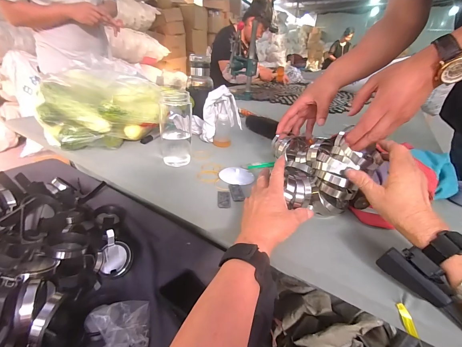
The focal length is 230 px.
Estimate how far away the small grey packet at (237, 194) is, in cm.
45.3
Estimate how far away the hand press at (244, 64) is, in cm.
122.3
